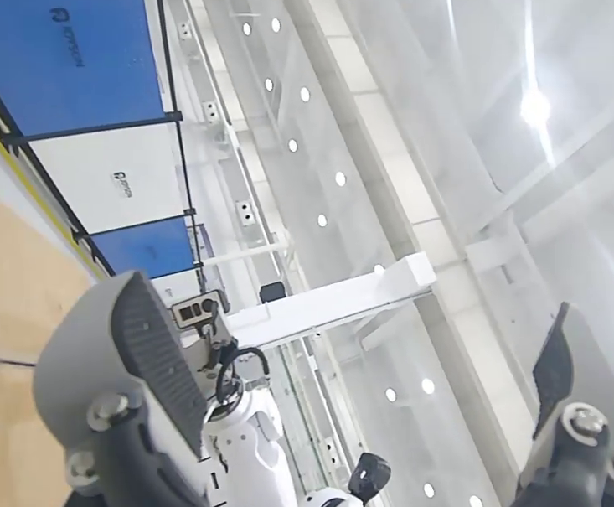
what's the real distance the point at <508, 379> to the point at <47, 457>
The direct distance between the point at <508, 379> and the point at <47, 457> works out to 545 centimetres.
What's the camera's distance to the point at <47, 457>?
The camera is separated from the point at <47, 457> by 23 centimetres.
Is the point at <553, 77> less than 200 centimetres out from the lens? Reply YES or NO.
NO
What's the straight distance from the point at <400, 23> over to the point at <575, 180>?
distance from the point at <400, 23> to the point at <575, 180> is roughly 296 centimetres
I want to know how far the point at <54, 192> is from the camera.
From the lens, the point at <54, 192> is about 346 centimetres away.
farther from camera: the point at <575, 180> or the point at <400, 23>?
Depth comparison of the point at <575, 180> and the point at <400, 23>: the farther is the point at <400, 23>.
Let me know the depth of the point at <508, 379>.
The range from the camera to the point at <508, 379> is 472 centimetres.
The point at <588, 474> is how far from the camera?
In this image, the depth of the point at <588, 474> is roughly 6 centimetres.
